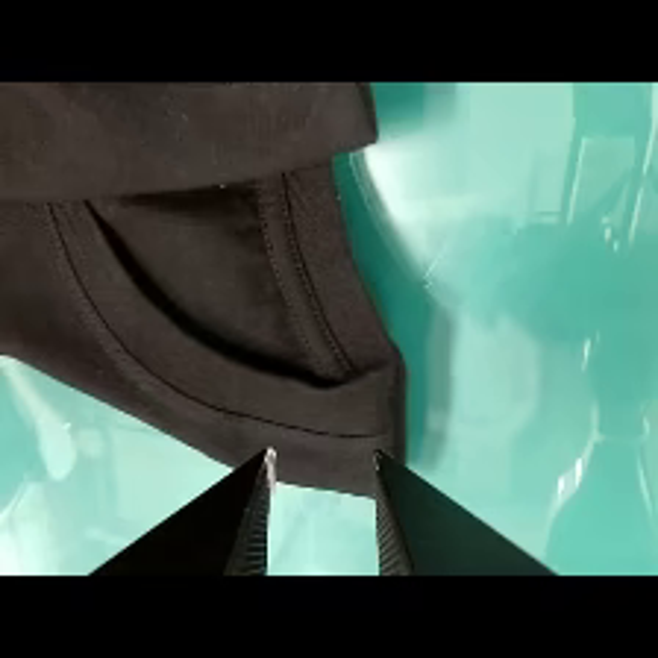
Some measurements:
Prompt: distance camera the spot at pixel (336, 286)
A: 5 inches
B: 8 inches
C: 3 inches
Response: B

Prompt: Distance of the spot at pixel (503, 268) from the lens?
A: 15 inches
B: 8 inches
Response: B

Prompt: Checking: how far is the spot at pixel (298, 189) from my camera right now?
A: 4 inches
B: 8 inches
Response: B

Prompt: depth of the spot at pixel (445, 374)
A: 18 inches
B: 4 inches
C: 9 inches
Response: C

Prompt: How far away does the spot at pixel (395, 456) sit from the point where this was shot?
A: 9 inches
B: 4 inches
C: 19 inches
D: 2 inches
Response: A

